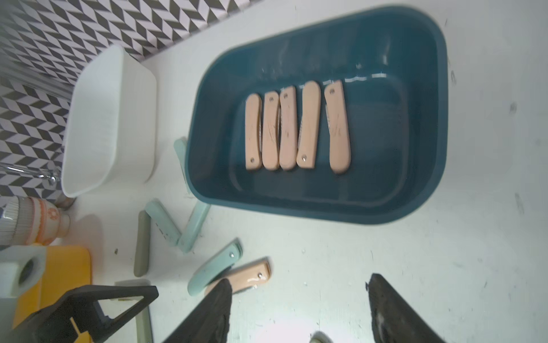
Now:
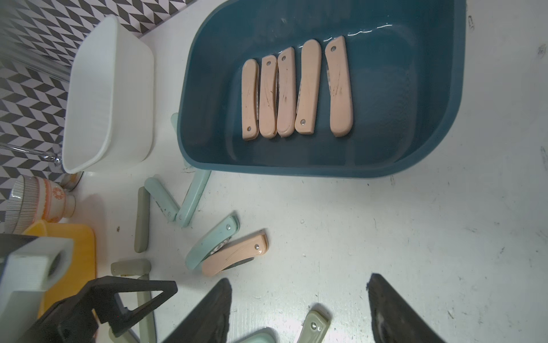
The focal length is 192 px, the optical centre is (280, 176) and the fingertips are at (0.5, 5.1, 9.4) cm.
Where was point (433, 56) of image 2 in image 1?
[422, 110]
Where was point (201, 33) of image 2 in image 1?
[210, 71]
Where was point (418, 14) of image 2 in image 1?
[407, 70]
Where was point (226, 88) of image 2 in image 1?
[230, 119]
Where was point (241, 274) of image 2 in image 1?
[244, 301]
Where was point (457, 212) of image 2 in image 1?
[445, 248]
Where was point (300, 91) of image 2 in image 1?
[301, 128]
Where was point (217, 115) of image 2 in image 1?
[222, 146]
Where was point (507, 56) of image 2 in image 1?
[484, 110]
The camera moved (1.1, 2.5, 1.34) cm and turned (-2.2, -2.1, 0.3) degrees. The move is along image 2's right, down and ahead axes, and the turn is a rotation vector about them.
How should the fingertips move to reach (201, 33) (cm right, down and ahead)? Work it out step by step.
Same point in image 1: (210, 71)
Lens distortion: small
Without the rotation = (210, 71) rotated by (2.2, 2.1, -0.3) degrees = (216, 63)
Parallax in y = 63 − 33 = 30 px
Pixels from centre = 63 − 176 = -113 px
Depth = (focal length × move down − pixels from centre × move ahead) ÷ parallax = (192 × 2.5 − (-113) × 1.34) ÷ 30 = (480 − (-151.42)) ÷ 30 = 631.42 ÷ 30 = 21.0 cm
Right of the camera ≈ -8.8 cm
Down from the camera ≈ -14.6 cm
Offset = (right, down, depth) − fingertips = (-8.8, -14.6, 21.0) − (0.5, 5.1, 9.4) = (-9.3, -19.7, 11.6) cm
Between the fingers? no
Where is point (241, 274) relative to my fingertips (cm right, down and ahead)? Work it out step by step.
Same point in image 1: (244, 301)
Lens distortion: small, but non-square pixels can throw off triangulation
Estimated depth ≈ 22.1 cm
Right of the camera ≈ -4.5 cm
Down from the camera ≈ 10.6 cm
Offset = (right, down, depth) − fingertips = (-4.5, 10.6, 22.1) − (0.5, 5.1, 9.4) = (-5.0, 5.5, 12.7) cm
Between the fingers? no
